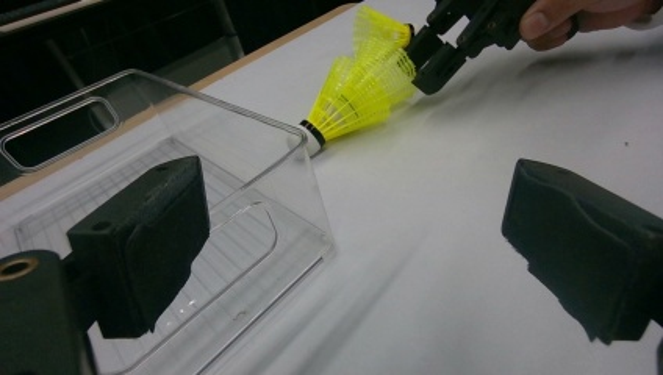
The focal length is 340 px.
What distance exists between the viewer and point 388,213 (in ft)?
0.709

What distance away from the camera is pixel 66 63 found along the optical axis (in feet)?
4.232

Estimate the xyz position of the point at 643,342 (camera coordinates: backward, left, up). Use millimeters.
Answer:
(-134, -123, -62)

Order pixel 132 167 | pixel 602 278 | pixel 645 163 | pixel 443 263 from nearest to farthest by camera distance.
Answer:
pixel 602 278, pixel 443 263, pixel 645 163, pixel 132 167

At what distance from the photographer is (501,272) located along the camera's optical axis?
16.9 cm

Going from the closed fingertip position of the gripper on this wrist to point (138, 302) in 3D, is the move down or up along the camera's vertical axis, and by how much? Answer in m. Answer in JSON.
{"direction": "down", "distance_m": 0.021}

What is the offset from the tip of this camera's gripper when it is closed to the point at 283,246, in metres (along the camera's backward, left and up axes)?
(-0.056, 0.033, -0.027)

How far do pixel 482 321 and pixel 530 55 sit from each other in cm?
31.0

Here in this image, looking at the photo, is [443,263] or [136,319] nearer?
[136,319]

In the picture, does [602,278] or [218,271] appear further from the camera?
[218,271]

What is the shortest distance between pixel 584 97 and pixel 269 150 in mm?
254

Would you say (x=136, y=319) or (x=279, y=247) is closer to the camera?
(x=136, y=319)

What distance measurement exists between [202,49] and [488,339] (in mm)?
1937

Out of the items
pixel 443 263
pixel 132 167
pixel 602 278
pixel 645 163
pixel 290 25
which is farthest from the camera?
pixel 290 25

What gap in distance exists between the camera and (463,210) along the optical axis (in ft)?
0.672

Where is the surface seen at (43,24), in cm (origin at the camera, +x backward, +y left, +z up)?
(-110.5, 94.5, 53.6)

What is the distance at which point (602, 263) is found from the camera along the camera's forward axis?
0.065 meters

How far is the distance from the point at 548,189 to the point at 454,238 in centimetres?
12.0

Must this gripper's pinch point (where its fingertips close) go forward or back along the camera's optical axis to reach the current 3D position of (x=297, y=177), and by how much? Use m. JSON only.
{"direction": "forward", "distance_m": 0.043}

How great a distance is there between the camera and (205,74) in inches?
70.62

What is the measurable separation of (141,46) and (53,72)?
0.418 meters

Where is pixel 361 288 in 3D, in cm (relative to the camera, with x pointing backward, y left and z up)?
(-17.9, -1.6, -5.3)

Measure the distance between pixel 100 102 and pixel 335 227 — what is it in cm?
25.3

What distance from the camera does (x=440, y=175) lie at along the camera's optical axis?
0.232 m

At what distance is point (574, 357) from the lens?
0.135 meters

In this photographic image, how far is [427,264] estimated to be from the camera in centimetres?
18.1

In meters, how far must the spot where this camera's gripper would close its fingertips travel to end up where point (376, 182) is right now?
0.132
